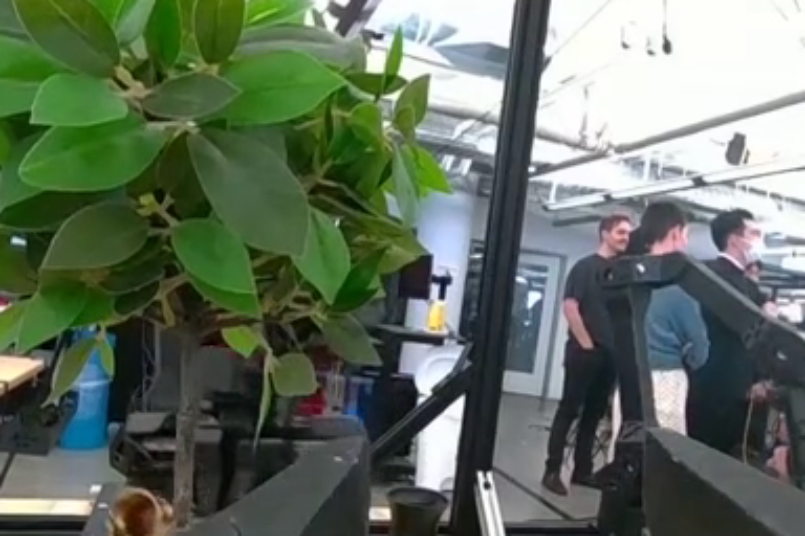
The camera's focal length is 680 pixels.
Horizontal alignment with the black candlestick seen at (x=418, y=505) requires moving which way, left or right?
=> Left.
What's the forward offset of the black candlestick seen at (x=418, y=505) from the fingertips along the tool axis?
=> Around 17.8 centimetres.
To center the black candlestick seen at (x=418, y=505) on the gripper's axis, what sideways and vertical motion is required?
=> Left by 2.6 centimetres, down by 12.4 centimetres.
